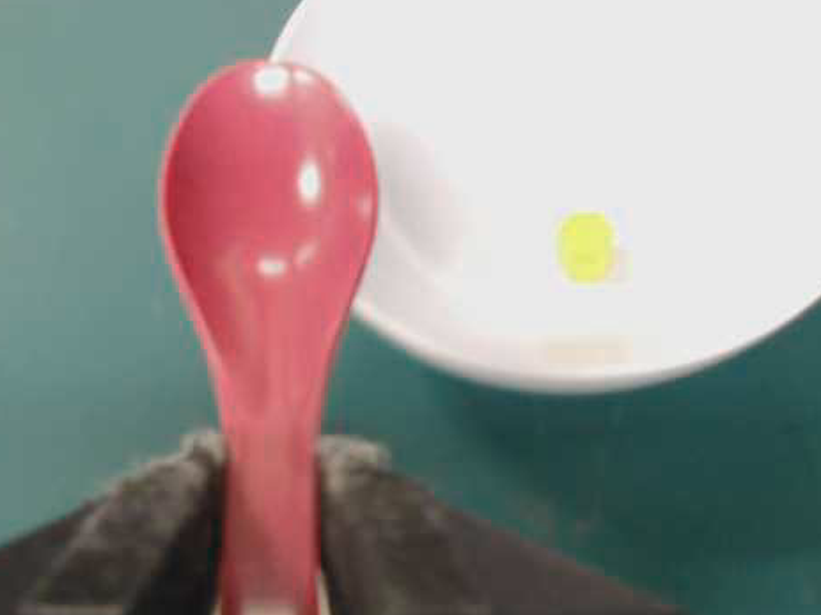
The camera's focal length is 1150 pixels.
How wide do my fingers need to spread to hold the tiny yellow hexagonal prism block at x=586, y=247? Tell me briefly.
About 1.5 cm, judging by the image.
distance camera the white bowl at x=719, y=87
Tell me briefly.
Somewhere near 32.7 cm.
